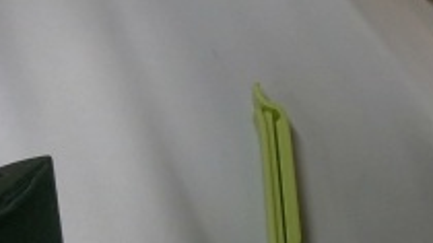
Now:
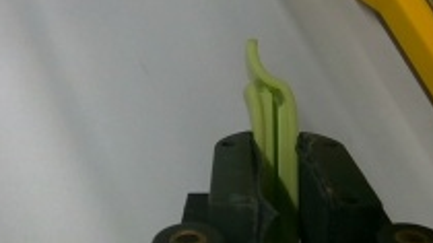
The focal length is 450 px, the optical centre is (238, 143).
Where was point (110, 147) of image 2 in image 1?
[178, 120]
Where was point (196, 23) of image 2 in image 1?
[265, 12]
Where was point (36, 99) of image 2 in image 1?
[106, 75]
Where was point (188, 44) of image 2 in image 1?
[257, 30]
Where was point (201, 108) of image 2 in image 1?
[270, 86]
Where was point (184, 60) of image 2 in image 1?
[253, 44]
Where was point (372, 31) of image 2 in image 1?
out of view
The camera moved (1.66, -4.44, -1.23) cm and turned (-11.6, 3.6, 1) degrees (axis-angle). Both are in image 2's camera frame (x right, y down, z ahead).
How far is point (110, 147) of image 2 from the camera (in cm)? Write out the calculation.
Same point in image 1: (178, 120)
Lens distortion: small
Corrected for the turn = (178, 120) rotated by (11.6, -3.6, -1) degrees = (145, 27)
Disparity in y = 27 - 147 = -120 px
Pixels from centre = 27 - 143 = -116 px
Depth = (focal length * move down - pixels from centre * move ahead) / disparity = (450 * (-4.44) - (-116) * (-1.23)) / (-120) = (-1998 - 142.68) / (-120) = -2140.68 / (-120) = 17.8 cm
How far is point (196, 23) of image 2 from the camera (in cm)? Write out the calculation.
Same point in image 1: (265, 12)
Lens distortion: small
Corrected for the turn = (265, 12) rotated by (11.6, -3.6, -1) degrees = (234, -95)
Disparity in y = -95 - 23 = -118 px
Pixels from centre = -95 - 143 = -238 px
Depth = (focal length * move down - pixels from centre * move ahead) / disparity = (450 * (-4.44) - (-238) * (-1.23)) / (-118) = (-1998 - 292.74) / (-118) = -2290.74 / (-118) = 19.4 cm
